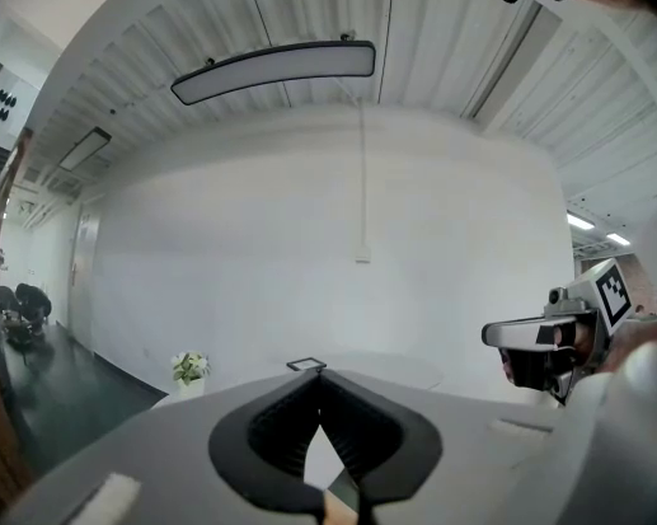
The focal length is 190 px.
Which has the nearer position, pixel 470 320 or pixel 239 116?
pixel 470 320

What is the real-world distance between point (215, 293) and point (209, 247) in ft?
1.136

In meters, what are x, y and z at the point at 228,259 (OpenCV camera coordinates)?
(-0.705, -0.025, 1.253)

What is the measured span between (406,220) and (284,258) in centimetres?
83.0

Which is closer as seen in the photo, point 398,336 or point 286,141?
point 398,336

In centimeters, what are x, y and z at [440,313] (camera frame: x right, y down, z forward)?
(71.1, 31.3, 109.4)

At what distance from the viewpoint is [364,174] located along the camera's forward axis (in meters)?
1.267

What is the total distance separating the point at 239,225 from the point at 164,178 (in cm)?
109.8

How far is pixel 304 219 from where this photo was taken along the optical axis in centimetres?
125.0

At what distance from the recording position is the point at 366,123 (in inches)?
52.56

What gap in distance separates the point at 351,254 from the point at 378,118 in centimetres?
114.5

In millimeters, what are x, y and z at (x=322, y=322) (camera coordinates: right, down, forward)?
(-38, 369, 1143)

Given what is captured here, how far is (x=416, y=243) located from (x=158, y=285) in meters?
2.013

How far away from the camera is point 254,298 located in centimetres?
119.9

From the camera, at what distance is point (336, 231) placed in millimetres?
1220

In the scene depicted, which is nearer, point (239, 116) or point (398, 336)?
point (398, 336)

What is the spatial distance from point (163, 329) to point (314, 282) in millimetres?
1340

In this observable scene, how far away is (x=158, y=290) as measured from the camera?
126.9 cm

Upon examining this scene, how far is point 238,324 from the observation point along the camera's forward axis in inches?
46.48

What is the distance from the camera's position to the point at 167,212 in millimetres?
1366

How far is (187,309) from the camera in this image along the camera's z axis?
4.019 feet
